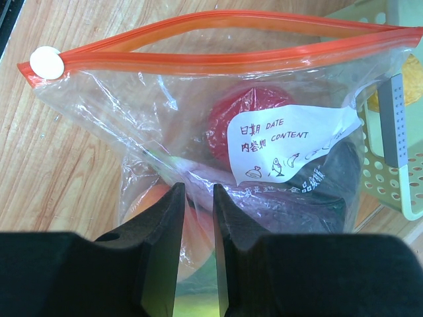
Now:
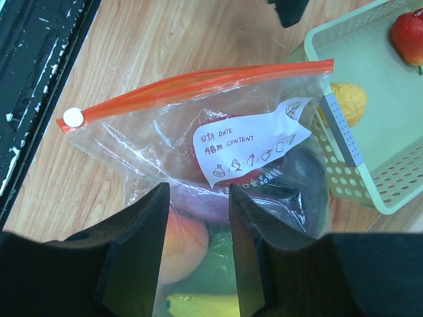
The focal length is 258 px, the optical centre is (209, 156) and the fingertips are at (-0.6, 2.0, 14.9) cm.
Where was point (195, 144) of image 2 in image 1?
[230, 135]
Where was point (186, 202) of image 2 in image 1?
[200, 194]
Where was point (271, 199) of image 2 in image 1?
[307, 207]
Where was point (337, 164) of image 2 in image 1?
[366, 154]
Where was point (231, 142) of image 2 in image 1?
[277, 136]
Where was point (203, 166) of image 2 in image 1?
[234, 165]
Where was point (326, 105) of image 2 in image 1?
[389, 88]
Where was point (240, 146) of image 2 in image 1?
[287, 142]
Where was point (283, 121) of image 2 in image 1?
[344, 114]
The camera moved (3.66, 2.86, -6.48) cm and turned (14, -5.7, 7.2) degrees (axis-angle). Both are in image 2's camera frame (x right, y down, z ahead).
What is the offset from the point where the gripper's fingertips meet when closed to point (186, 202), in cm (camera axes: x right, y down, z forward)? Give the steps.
In image 1: (200, 194)
Lens distortion: small
Corrected for the turn = (200, 194) rotated by (-14, 5.7, -7.2) degrees = (235, 262)
Disparity in y = 262 − 202 = 60 px
Pixels from centre = 262 − 156 = 106 px
Depth = (focal length × move down − pixels from centre × move ahead) ÷ disparity = (258 × 2.86 − 106 × (-6.48)) ÷ 60 = (737.88 − (-686.88)) ÷ 60 = 1424.76 ÷ 60 = 23.7 cm
Right of the camera = (x − centre x) × depth ÷ focal length = (186 − 209) × 23.7 ÷ 258 = -2.1 cm
Down from the camera = (y − centre y) × depth ÷ focal length = (202 − 156) × 23.7 ÷ 258 = 4.2 cm
From the fingertips = (right, down, depth) − fingertips = (-2.1, 4.2, 23.7) − (-0.6, 2.0, 14.9) = (-1.5, 2.2, 8.8) cm
Between the fingers? no
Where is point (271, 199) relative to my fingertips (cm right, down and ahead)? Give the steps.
In image 1: (307, 207)
Lens distortion: small
Corrected for the turn = (307, 207) rotated by (-14, 5.7, -7.2) degrees = (358, 265)
Disparity in x = 358 − 271 = 87 px
Pixels from centre = 358 − 209 = 149 px
Depth = (focal length × move right − pixels from centre × move ahead) ÷ disparity = (258 × 3.66 − 149 × (-6.48)) ÷ 87 = (944.28 − (-965.52)) ÷ 87 = 1909.8 ÷ 87 = 22.0 cm
Right of the camera = (x − centre x) × depth ÷ focal length = (271 − 209) × 22.0 ÷ 258 = 5.3 cm
Down from the camera = (y − centre y) × depth ÷ focal length = (199 − 156) × 22.0 ÷ 258 = 3.7 cm
From the fingertips = (right, down, depth) − fingertips = (5.3, 3.7, 22.0) − (-0.6, 2.0, 14.9) = (5.9, 1.7, 7.1) cm
Between the fingers? no
